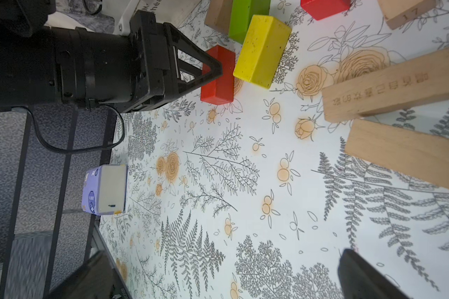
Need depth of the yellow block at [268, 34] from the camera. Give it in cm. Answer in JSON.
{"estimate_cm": 21.6}

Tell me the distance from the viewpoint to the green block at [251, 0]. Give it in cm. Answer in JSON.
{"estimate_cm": 23.9}

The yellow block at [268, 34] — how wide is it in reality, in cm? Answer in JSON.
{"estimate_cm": 4.0}

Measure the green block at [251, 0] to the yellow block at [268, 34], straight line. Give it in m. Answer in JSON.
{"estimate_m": 0.048}

